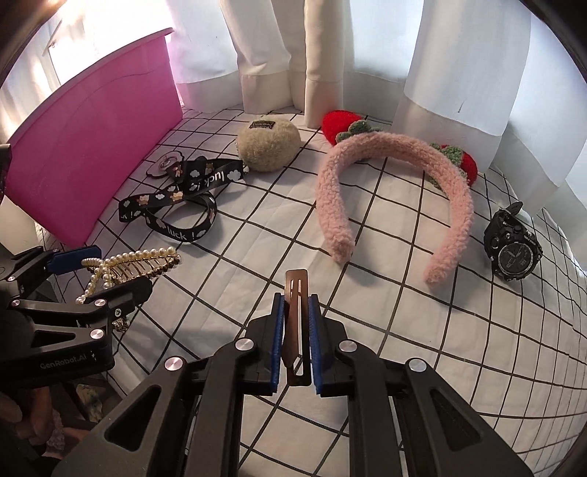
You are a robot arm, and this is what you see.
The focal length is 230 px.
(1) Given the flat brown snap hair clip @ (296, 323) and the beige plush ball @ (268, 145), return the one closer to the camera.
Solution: The flat brown snap hair clip
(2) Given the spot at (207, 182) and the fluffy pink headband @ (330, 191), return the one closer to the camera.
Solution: The fluffy pink headband @ (330, 191)
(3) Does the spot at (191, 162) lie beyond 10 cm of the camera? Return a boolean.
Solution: True
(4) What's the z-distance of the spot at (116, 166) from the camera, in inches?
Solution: About 8.9 in
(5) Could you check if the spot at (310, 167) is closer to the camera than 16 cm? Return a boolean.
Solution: False
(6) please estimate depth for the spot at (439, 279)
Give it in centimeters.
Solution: About 13.4 cm
